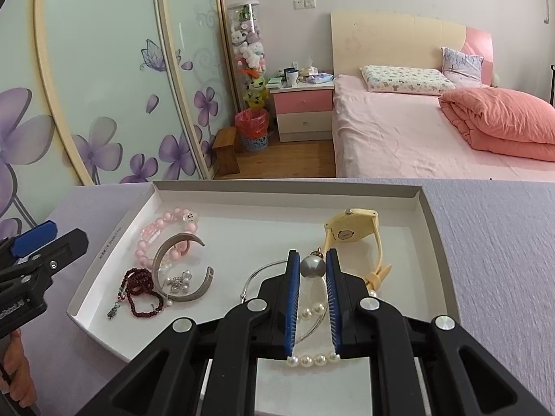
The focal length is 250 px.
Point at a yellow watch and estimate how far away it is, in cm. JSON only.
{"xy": [353, 234], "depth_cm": 21.6}
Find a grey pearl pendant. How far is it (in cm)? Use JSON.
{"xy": [312, 266], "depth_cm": 11.8}
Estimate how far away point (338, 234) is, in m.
0.21
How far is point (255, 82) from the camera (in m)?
1.77
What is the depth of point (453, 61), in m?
1.53
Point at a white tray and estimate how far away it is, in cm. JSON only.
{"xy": [422, 226], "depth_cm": 21.5}
